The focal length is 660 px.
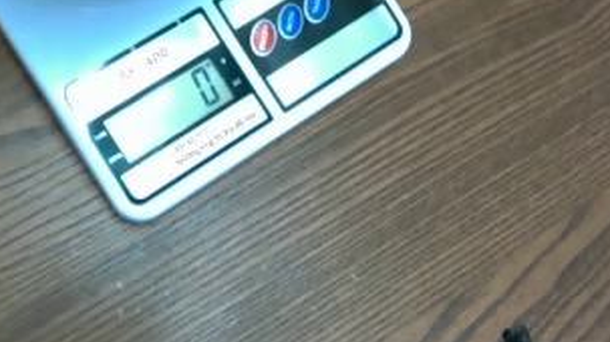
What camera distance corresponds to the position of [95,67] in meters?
0.247

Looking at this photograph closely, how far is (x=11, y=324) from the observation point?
0.240m

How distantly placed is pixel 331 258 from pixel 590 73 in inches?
6.21

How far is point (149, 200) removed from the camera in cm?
25.0

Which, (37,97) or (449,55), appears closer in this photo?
(37,97)

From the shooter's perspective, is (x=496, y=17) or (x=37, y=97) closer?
(x=37, y=97)

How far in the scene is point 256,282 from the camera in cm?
27.2

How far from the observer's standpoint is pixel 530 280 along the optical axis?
0.307 m

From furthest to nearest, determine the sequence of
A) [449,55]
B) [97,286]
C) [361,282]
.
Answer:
1. [449,55]
2. [361,282]
3. [97,286]

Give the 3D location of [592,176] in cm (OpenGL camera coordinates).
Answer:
(12.8, -0.2, -32.6)

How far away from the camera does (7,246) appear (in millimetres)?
245

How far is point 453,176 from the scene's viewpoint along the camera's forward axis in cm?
30.6

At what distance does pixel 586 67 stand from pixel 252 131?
17.1 cm

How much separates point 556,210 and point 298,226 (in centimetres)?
11.9

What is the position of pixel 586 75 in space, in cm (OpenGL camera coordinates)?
(13.0, 4.6, -33.6)

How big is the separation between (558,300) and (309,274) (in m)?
0.111

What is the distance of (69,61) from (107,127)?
0.030 metres

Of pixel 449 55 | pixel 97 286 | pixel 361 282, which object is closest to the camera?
pixel 97 286

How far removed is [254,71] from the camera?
0.887 feet

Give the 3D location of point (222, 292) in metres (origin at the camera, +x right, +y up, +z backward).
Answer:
(-0.034, -0.049, -0.267)

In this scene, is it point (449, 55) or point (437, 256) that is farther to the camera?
point (449, 55)

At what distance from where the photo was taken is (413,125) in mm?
306
